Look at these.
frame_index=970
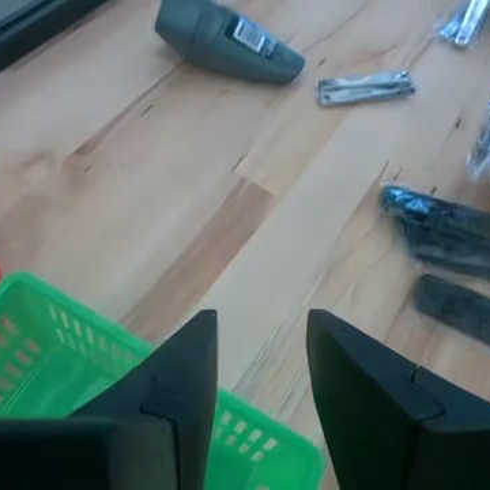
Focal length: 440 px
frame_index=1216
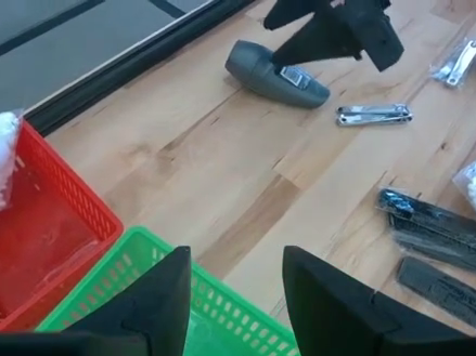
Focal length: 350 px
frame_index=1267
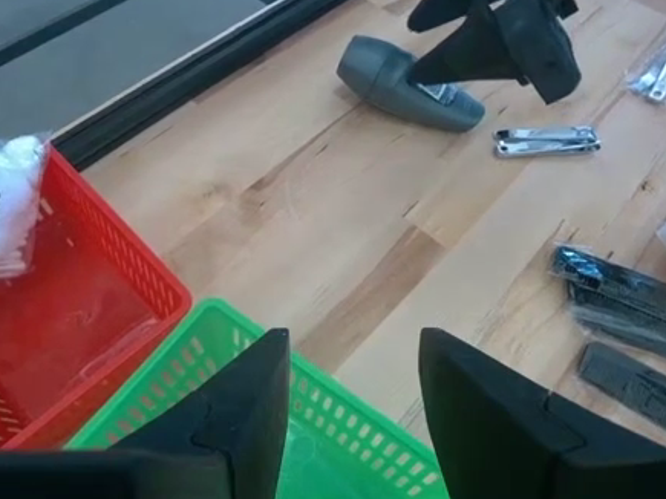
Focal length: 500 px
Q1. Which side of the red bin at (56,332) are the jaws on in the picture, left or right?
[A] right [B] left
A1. [A] right

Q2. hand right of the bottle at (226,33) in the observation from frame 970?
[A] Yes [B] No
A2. [A] Yes

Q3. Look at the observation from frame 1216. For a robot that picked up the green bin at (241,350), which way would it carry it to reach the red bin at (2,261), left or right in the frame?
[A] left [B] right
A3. [A] left

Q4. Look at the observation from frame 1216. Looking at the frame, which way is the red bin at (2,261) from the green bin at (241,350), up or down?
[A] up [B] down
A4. [A] up

